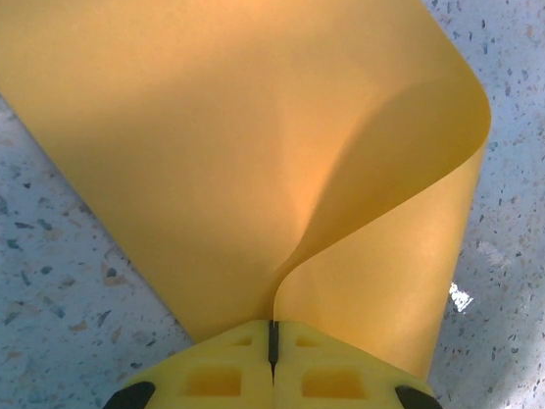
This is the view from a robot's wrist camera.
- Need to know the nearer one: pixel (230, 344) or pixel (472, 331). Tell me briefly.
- Of pixel (230, 344) and pixel (472, 331), the lower depth value goes to pixel (230, 344).
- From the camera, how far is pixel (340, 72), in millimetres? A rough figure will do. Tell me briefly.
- Relative to the camera, pixel (340, 72) sits at a depth of 95 mm.
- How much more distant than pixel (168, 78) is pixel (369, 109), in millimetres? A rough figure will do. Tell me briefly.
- Pixel (369, 109) sits deeper in the scene than pixel (168, 78), by 22 mm.
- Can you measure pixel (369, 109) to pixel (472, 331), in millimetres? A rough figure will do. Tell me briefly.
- The direct distance between pixel (369, 109) and pixel (472, 331) works out to 85 mm.
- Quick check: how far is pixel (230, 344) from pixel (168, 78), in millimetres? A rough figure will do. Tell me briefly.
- From pixel (230, 344) to pixel (168, 78) it is 56 mm.
